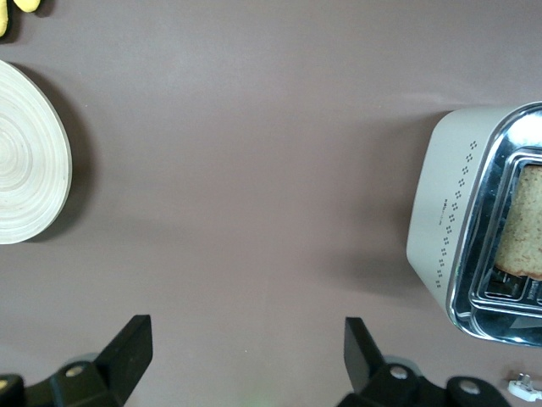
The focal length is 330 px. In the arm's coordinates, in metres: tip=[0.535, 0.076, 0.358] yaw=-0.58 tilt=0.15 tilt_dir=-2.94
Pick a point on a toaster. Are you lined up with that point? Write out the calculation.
Toaster: pixel (462, 217)
Where the gripper would land: (289, 192)
Gap right in the picture ≈ 0.186 m
Gap up in the picture ≈ 0.006 m, after correcting for the viewing angle (in raw pixels, the point is below the landing spot)
Picture right, in the arm's axes = (cos(yaw), sin(yaw)) = (cos(-0.58), sin(-0.58)) = (0.836, -0.548)
Picture up, in the arm's axes = (-sin(yaw), cos(yaw)) = (0.548, 0.836)
Move = gap right * picture right + gap up * picture up = 0.186 * (0.836, -0.548) + 0.006 * (0.548, 0.836) = (0.159, -0.097) m
New position = tip + move = (0.535, 0.076) + (0.159, -0.097) = (0.694, -0.021) m
Distance to move = sqrt(0.159^2 + (-0.097)^2) = 0.186 m
Lined up (within 0.02 m)? 0.186 >= 0.02, so no
